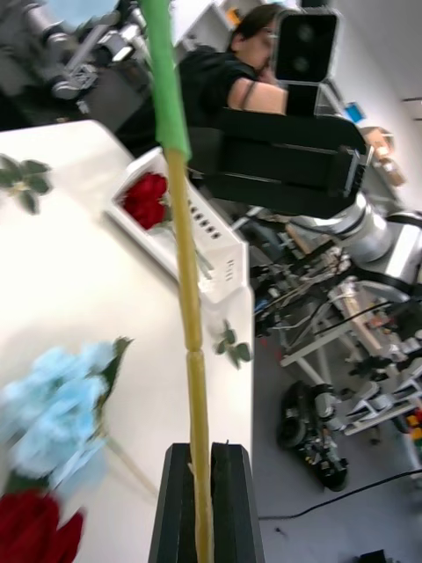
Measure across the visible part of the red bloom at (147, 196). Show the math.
Physical span ~ 9.5 cm
Opposite edges: (135, 184), (165, 214)
Span in the image = sqrt((165 - 135)**2 + (214 - 184)**2) = 42 px
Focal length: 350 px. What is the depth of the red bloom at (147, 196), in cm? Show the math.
Distance = focal length * physical span / span in the image = 350 * 9.5 / 42 = 79.2 cm
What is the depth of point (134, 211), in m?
0.747
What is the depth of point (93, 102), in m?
2.804
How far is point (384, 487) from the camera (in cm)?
313.4
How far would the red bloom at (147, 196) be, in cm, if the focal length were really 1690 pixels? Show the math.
Distance = focal length * physical span / span in the image = 1690 * 9.5 / 42 = 382.3 cm
